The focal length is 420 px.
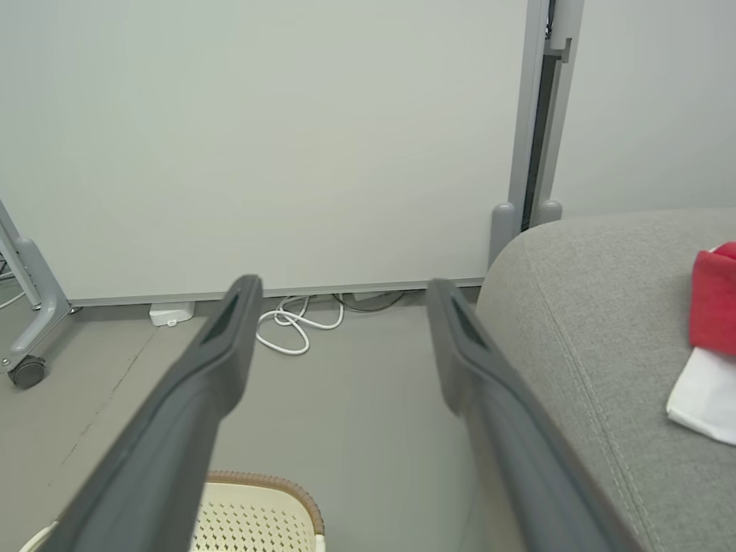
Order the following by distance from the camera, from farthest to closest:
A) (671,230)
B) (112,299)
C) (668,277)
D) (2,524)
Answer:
(112,299) > (2,524) > (671,230) > (668,277)

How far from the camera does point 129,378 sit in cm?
79.7

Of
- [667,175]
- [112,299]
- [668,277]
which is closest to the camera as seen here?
[668,277]

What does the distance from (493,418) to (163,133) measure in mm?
766

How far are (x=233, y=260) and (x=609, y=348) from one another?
697mm

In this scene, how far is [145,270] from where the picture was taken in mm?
853

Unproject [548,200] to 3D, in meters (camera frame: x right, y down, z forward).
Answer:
(0.319, -0.135, 0.753)

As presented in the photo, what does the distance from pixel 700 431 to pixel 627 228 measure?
25.0 cm

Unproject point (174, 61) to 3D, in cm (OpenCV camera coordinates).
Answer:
(-30.2, -33.5, 62.3)

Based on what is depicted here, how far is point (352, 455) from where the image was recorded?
0.637 meters

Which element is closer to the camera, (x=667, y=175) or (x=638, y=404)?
(x=638, y=404)

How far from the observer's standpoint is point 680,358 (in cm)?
28.2

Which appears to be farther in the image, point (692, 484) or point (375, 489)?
point (375, 489)

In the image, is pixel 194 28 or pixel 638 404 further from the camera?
pixel 194 28

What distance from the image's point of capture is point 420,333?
2.785 ft

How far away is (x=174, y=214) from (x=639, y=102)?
2.681 feet

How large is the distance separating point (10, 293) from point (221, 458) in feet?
2.991

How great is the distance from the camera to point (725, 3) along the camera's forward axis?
0.565m

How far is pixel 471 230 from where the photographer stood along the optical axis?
790mm

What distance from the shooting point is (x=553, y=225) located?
1.597ft

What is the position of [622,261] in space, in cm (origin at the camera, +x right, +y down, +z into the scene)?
(22.8, -1.3, 38.1)

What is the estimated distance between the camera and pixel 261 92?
0.651 metres

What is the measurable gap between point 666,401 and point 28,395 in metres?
1.006
